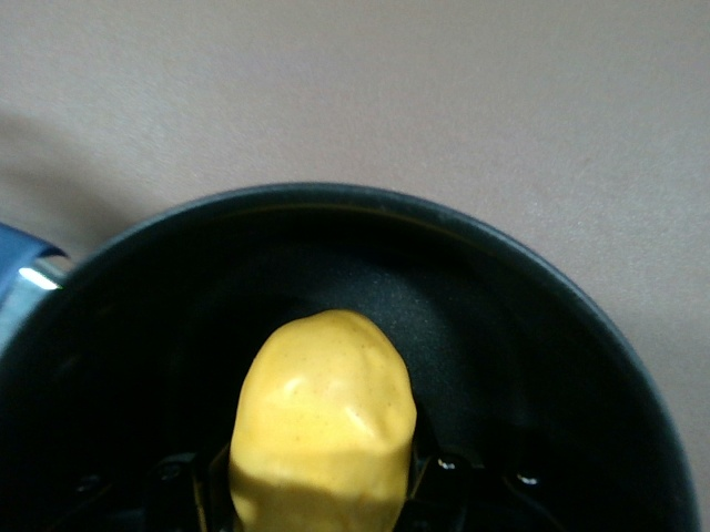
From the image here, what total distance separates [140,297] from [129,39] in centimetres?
12.0

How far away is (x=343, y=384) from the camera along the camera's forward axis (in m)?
0.120

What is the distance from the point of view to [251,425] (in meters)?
0.119

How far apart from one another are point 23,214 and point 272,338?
0.448 ft

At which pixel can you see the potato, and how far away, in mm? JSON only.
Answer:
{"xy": [322, 405], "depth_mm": 118}

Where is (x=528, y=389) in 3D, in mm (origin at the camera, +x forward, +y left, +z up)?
(155, -62, -44)

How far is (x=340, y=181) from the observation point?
6.87 inches

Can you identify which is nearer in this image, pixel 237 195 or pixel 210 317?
pixel 237 195

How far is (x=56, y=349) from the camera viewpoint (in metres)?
0.109

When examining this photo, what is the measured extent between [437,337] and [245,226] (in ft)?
0.294

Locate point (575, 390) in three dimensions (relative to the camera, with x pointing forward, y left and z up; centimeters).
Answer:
(12.3, -6.3, -3.6)

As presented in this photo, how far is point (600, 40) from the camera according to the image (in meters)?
0.165

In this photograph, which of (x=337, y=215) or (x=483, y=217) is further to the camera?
(x=483, y=217)

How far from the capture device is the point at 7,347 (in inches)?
3.92

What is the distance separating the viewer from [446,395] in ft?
0.559

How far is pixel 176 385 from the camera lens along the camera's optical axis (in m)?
0.162

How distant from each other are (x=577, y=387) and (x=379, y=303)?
0.074 meters

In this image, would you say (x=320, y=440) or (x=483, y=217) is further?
(x=483, y=217)
